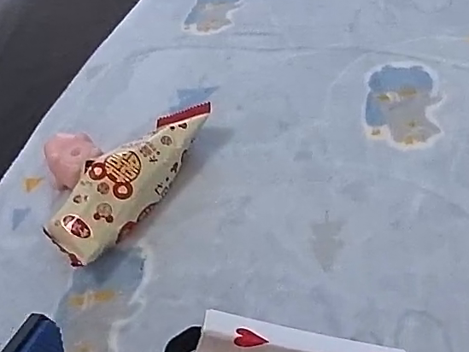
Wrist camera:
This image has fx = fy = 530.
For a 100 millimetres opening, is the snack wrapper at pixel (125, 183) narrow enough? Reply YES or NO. YES
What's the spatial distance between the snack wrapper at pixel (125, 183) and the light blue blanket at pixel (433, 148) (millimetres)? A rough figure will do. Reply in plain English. Straight-line distance, the snack wrapper at pixel (125, 183) to the light blue blanket at pixel (433, 148): 182 millimetres.
